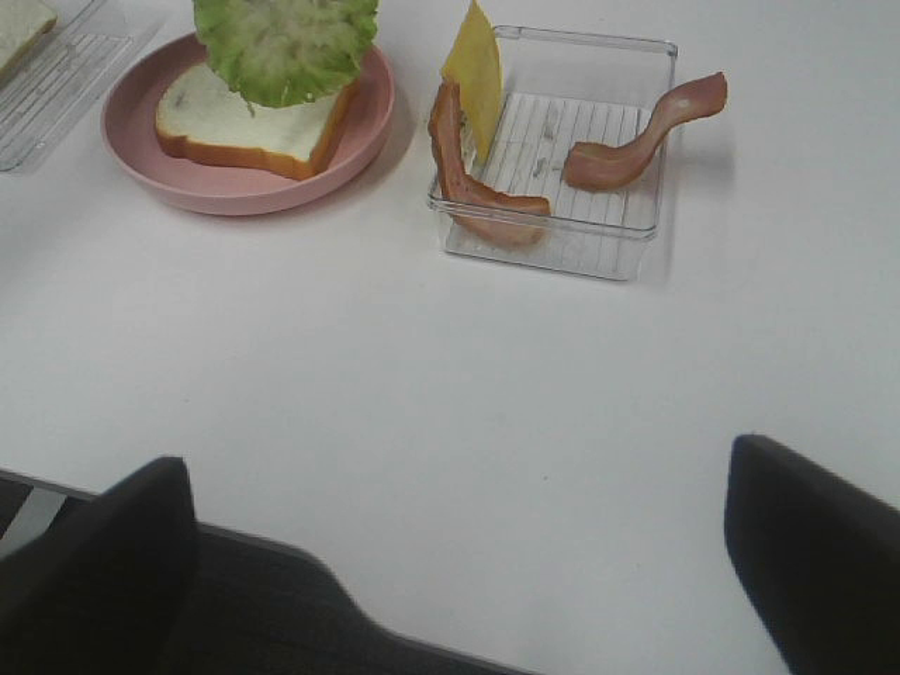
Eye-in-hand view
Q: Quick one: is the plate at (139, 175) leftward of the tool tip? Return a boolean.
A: True
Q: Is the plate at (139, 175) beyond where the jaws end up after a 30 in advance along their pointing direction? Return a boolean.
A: False
